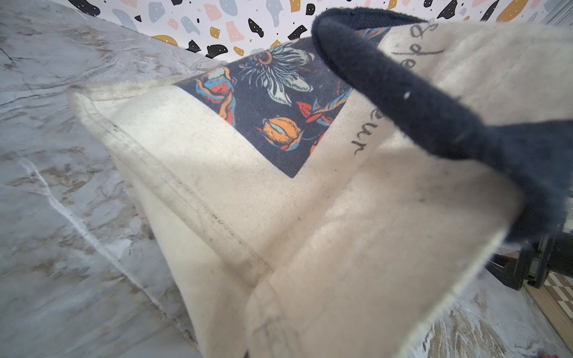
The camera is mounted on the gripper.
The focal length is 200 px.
pixel <179, 69> observed depth = 383 mm
pixel <41, 18> camera depth = 323 mm
pixel <135, 55> observed depth = 359 mm
depth margin pixel <119, 242> over pixel <281, 160> = 67 mm
nearer to lens (pixel <162, 322> / pixel <141, 61>) = Pixel <162, 322>
pixel <179, 69> / pixel <41, 18> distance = 202 mm
